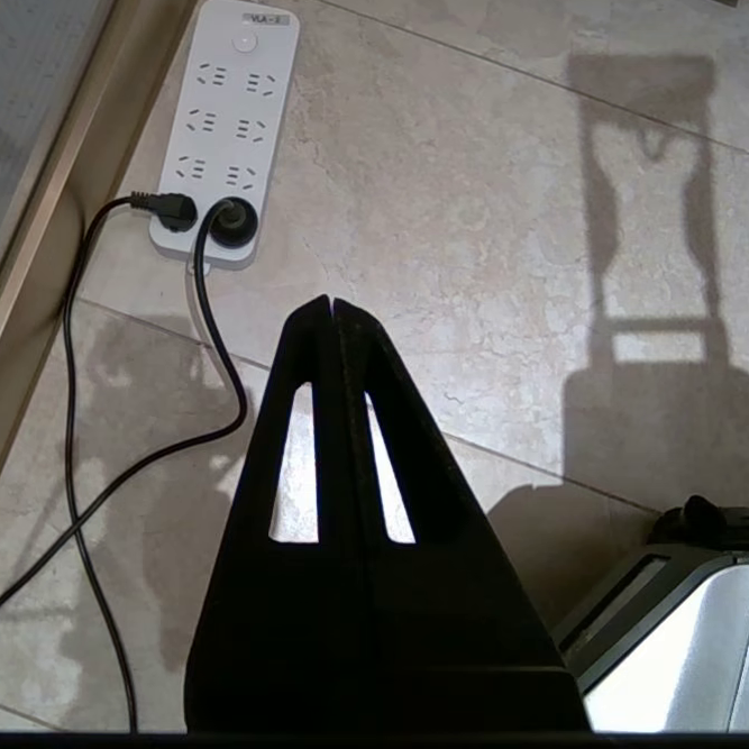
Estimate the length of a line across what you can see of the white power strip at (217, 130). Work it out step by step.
Physical size ≈ 8.7 cm
Edge pixels: (174, 121), (275, 144)
Size in the image = √((275 - 174)² + (144 - 121)²) = 104 px
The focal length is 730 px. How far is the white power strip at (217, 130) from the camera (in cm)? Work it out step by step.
Distance from the camera = focal length × physical size / size in the image = 730 × 8.7 / 104 = 61.1 cm
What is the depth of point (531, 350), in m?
0.62
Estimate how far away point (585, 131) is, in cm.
64.1
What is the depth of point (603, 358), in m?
0.62
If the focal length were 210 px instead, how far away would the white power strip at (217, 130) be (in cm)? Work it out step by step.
Distance from the camera = focal length × physical size / size in the image = 210 × 8.7 / 104 = 17.6 cm
